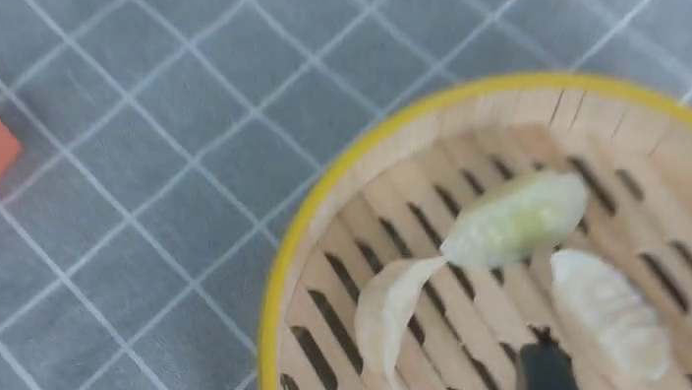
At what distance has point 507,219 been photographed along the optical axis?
1.185ft

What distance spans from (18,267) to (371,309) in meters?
0.190

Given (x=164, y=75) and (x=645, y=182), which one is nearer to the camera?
(x=645, y=182)

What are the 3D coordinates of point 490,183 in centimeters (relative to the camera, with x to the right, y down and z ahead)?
(6.4, -0.5, 39.0)

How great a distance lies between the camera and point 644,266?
37.7cm

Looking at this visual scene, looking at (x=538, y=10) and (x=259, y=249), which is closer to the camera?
(x=259, y=249)

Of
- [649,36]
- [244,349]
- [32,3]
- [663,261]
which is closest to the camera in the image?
[663,261]

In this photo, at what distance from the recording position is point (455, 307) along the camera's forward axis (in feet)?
1.223

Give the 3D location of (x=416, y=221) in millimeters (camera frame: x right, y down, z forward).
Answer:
(31, 11, 386)

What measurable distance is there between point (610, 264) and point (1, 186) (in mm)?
301

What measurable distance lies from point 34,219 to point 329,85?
0.534 feet

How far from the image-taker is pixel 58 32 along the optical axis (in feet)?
1.610

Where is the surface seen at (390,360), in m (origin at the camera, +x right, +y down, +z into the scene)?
(0.018, 0.066, 0.355)

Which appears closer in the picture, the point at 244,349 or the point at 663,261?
the point at 663,261

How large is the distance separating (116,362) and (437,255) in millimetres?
159

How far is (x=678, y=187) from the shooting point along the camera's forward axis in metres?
0.378

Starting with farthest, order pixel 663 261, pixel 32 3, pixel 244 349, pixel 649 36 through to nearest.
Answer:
pixel 32 3 → pixel 649 36 → pixel 244 349 → pixel 663 261

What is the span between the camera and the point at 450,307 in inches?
14.69

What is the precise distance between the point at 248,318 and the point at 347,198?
3.22 inches

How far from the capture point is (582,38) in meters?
0.457

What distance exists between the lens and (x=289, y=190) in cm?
44.2

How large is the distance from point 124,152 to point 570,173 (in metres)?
0.223

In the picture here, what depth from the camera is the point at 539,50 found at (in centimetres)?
45.7
